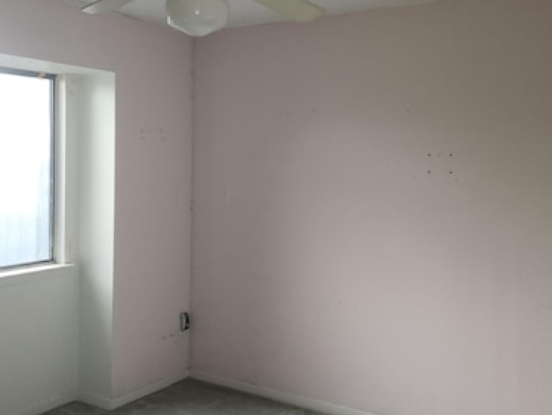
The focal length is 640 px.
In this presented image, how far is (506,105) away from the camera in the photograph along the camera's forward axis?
126 inches

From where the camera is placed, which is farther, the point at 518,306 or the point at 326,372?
the point at 326,372

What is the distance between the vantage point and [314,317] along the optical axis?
3860 mm

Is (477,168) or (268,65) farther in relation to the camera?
(268,65)

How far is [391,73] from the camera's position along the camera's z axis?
11.5ft

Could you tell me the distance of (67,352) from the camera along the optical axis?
387 centimetres

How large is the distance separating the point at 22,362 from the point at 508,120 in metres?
2.91

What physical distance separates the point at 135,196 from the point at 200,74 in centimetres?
95

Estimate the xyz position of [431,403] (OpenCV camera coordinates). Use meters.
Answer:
(0.82, 1.03, 3.52)

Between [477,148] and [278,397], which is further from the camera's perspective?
[278,397]

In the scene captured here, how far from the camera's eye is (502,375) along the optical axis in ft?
10.9

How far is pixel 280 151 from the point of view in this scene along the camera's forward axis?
3920mm

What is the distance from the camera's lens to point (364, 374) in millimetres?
3707

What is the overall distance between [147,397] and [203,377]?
45 centimetres

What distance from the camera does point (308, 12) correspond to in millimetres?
2203

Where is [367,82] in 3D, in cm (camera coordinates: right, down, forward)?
(52, -71, 359)

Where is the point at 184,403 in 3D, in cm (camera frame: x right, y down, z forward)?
(-55, 116, 389)

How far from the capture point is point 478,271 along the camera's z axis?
10.9 ft

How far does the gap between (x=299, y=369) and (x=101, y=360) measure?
3.87ft

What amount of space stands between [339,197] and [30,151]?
6.02 ft

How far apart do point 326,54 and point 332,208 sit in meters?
0.90
